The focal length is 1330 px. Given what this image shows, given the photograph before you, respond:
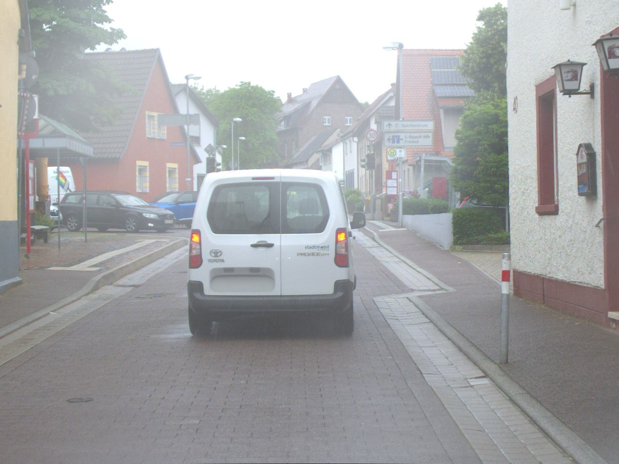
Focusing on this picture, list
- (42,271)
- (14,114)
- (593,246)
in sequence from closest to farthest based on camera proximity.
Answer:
(593,246)
(14,114)
(42,271)

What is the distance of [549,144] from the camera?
54.3 feet

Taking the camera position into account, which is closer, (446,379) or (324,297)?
(446,379)

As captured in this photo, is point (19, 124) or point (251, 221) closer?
point (251, 221)

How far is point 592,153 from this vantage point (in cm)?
1335

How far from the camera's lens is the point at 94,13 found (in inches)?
1419

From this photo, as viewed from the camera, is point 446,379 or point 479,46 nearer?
point 446,379

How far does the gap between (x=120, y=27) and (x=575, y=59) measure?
81.1 ft

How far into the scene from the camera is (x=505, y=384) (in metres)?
10.5

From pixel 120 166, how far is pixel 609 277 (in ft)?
153

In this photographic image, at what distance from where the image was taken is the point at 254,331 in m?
13.7

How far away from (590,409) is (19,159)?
13.1 meters

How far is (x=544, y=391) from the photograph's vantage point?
389 inches

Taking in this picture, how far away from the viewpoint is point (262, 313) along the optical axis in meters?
13.5

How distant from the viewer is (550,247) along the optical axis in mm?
16517

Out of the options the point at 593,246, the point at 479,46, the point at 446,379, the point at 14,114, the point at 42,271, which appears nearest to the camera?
the point at 446,379

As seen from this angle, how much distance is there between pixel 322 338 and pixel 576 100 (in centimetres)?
386

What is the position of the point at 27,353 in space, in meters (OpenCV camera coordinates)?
(-2.84, 1.21, 13.33)

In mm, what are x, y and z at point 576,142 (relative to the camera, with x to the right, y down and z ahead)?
(2956, -989, 14685)

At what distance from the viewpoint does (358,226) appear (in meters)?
14.0

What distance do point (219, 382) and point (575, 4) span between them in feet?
19.8

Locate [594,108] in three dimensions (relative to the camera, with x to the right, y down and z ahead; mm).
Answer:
(2954, -1268, 13741)

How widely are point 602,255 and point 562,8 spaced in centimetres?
343
